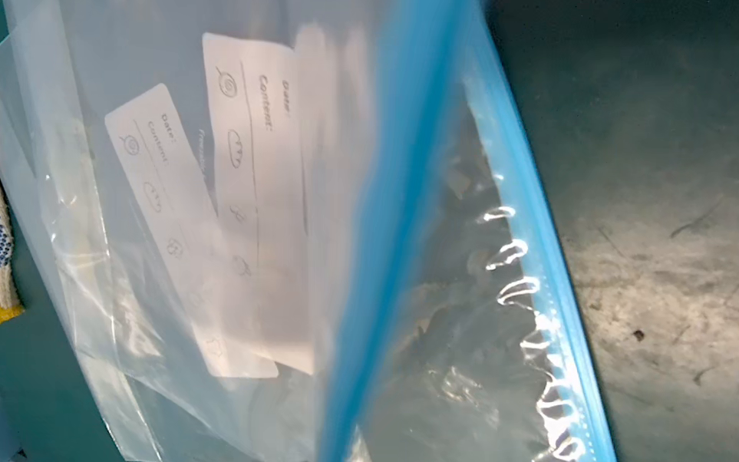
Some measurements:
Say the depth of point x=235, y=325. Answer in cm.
Somewhere near 24.5 cm.
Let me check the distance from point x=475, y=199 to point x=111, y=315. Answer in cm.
23.9 cm
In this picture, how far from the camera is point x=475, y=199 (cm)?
Maybe 16.8 cm.
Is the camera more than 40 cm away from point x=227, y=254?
Nope.
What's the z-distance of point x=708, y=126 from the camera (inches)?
Somewhere near 5.3 in.
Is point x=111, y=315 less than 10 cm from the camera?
Nope.
